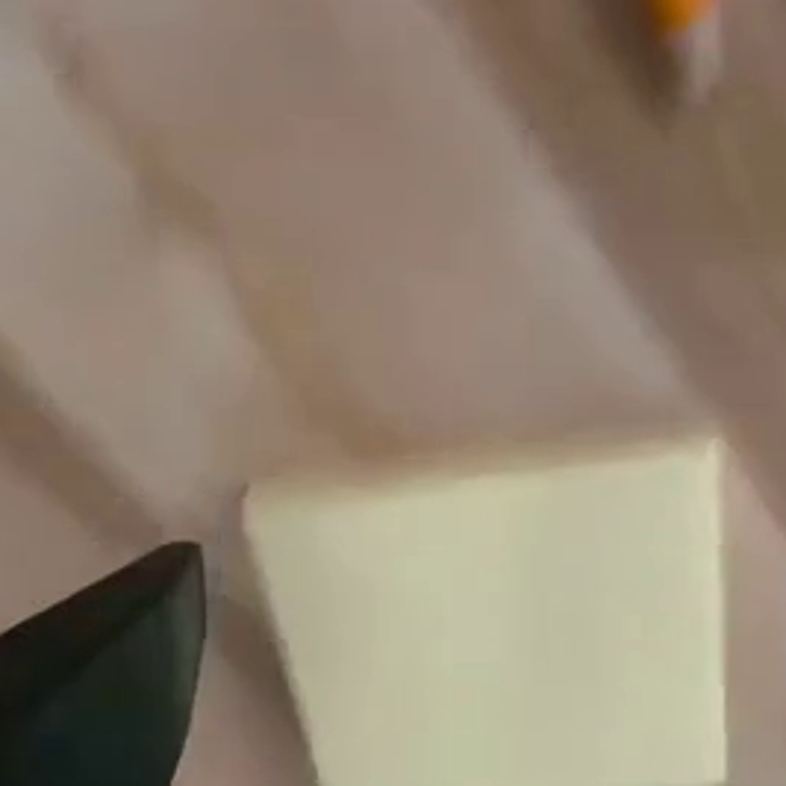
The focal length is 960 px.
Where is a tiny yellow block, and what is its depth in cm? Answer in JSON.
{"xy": [496, 587], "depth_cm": 16.6}
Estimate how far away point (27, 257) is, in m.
0.145
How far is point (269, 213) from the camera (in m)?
0.142
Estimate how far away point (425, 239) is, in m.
0.144
